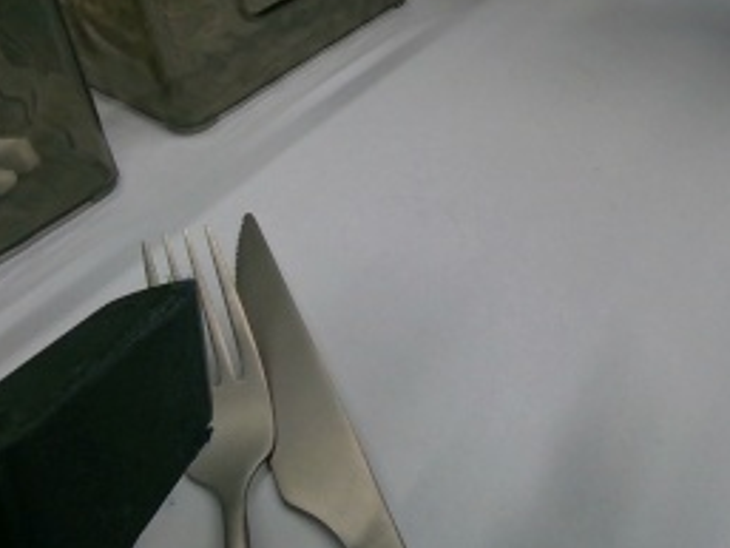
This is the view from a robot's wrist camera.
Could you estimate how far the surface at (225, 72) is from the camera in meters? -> 0.232
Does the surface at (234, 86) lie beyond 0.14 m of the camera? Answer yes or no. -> yes
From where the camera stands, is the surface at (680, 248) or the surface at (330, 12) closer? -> surface at (680, 248)
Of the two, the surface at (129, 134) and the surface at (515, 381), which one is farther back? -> surface at (129, 134)
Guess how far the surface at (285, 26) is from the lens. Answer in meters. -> 0.246
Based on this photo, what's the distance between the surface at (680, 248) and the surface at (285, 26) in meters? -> 0.171
